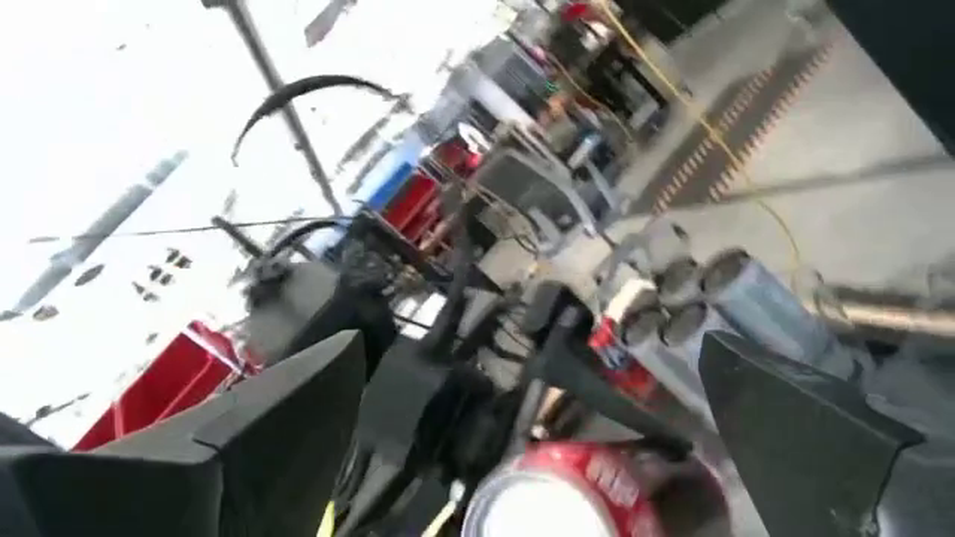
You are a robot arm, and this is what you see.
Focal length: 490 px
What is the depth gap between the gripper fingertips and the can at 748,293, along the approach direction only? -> 301 mm ahead.
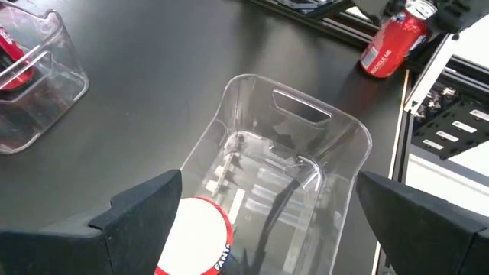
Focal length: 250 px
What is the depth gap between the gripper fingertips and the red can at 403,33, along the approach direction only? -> 317 mm ahead.
